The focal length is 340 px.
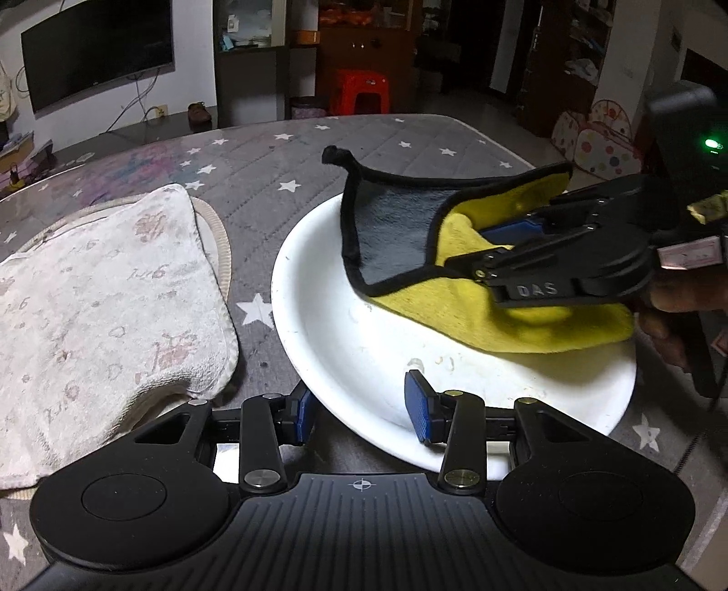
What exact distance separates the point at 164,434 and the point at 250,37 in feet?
6.371

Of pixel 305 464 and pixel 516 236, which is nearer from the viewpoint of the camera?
pixel 305 464

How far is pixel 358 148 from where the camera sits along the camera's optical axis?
0.401 m

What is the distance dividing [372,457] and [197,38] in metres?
2.269

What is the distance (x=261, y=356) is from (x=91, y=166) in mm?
464

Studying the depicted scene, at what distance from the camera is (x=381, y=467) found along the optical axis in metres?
0.145

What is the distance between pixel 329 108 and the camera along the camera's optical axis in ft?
5.798

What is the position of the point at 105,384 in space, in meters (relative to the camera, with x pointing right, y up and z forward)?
(-0.155, -0.051, 0.156)

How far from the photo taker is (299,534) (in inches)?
1.81

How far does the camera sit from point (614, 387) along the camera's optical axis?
13.8cm

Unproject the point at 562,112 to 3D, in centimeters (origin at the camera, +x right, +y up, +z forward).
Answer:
(207.7, 194.2, 270.2)

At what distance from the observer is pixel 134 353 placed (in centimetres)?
17.5

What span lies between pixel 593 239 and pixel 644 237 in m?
0.028

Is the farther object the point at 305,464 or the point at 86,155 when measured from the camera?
the point at 86,155

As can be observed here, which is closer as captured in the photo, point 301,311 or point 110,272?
point 301,311

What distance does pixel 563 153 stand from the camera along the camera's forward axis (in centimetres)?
263.5

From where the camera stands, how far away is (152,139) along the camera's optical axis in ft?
4.516

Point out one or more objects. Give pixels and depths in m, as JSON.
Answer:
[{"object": "white bowl", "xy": [346, 346], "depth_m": 0.177}]
